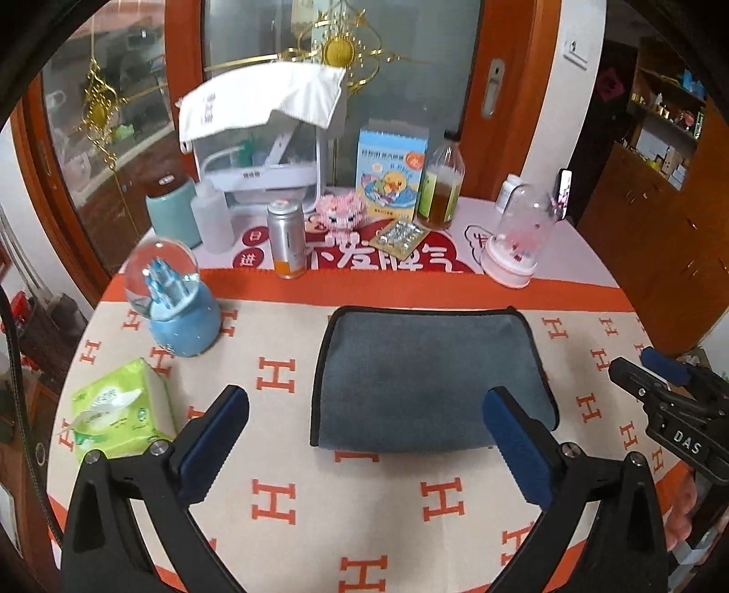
I want to know how far the point at x=425, y=480 is from the orange-and-cream patterned tablecloth @ x=274, y=502. Use cm. Answer: around 15.8 centimetres
Calculate the distance from the duck-printed box @ x=392, y=178 to the point at x=335, y=295. Use cm. Answer: around 25.5 centimetres
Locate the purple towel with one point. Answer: I can't see the purple towel here.
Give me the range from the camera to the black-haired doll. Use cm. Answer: This photo doesn't show any black-haired doll.
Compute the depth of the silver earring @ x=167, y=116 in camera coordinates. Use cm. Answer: This image doesn't seem to have a silver earring in it.
what depth is the silver can at
Use cm. Answer: around 37.0 centimetres
